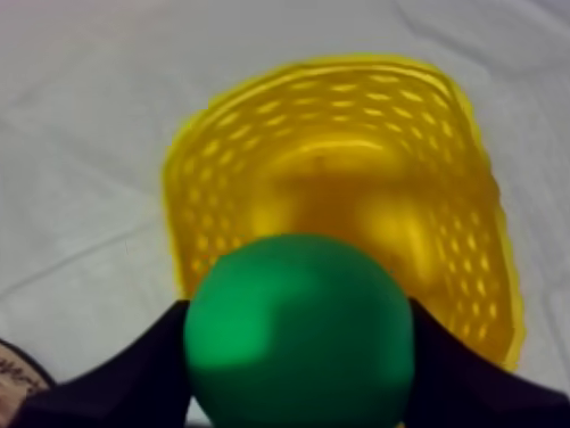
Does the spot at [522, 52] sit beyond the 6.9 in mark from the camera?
yes
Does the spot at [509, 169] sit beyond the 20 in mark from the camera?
no
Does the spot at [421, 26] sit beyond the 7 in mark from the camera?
yes
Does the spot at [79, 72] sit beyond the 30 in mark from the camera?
no
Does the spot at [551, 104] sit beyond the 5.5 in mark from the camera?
yes
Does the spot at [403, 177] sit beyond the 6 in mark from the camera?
yes
